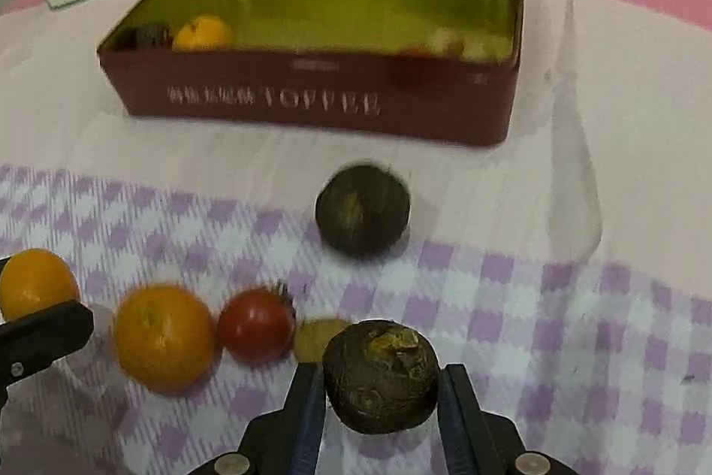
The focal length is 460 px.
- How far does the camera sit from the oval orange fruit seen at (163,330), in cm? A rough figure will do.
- 15 centimetres
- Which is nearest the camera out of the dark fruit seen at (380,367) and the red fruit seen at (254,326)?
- the dark fruit
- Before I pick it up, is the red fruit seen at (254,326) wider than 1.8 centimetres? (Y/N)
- Y
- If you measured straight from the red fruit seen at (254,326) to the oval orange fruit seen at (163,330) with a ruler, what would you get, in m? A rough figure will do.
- 0.03 metres
